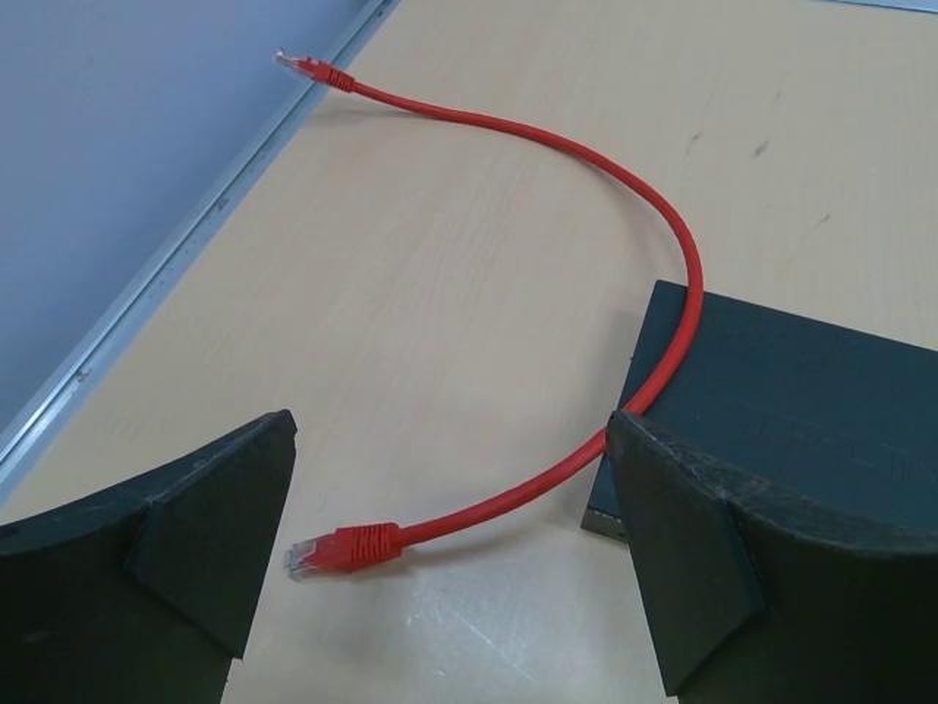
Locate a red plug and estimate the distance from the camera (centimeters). [340, 550], 19.5 centimetres
